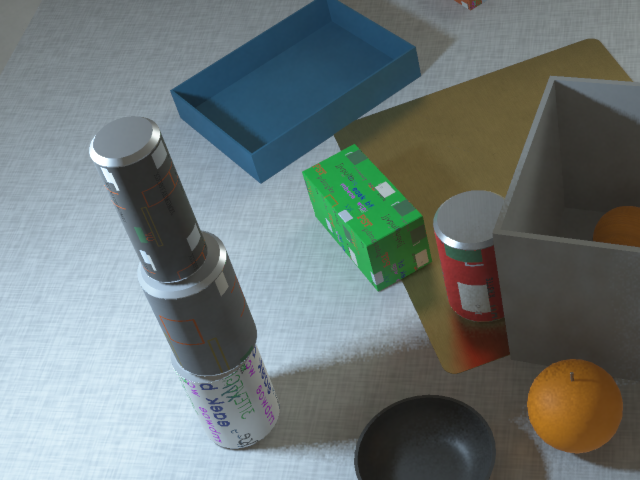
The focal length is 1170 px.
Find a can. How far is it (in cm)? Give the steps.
Location: (204, 314)
Edges: (161, 326), (240, 288)
Span in pixels = sqrt((240 - 161)^2 + (326 - 288)^2) = 88 px
Physical span: about 7.1 cm
Distance from the camera = focal length * physical span / span in pixels = 1170 * 7.1 / 88 = 94.4 cm
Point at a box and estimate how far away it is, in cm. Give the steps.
Location: (368, 217)
Edges: (323, 160), (414, 270)
Span in pixels = sqrt((414 - 323)^2 + (270 - 160)^2) = 143 px
Physical span: about 15.1 cm
Distance from the camera = focal length * physical span / span in pixels = 1170 * 15.1 / 143 = 123.5 cm
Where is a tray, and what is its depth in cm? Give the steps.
Location: (295, 86)
Edges: (209, 141), (381, 26)
Span in pixels = sqrt((381 - 209)^2 + (141 - 26)^2) = 207 px
Physical span: about 24.8 cm
Distance from the camera = focal length * physical span / span in pixels = 1170 * 24.8 / 207 = 140.2 cm
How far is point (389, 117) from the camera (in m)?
1.338
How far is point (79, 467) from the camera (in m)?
1.090
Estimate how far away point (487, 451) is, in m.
0.984
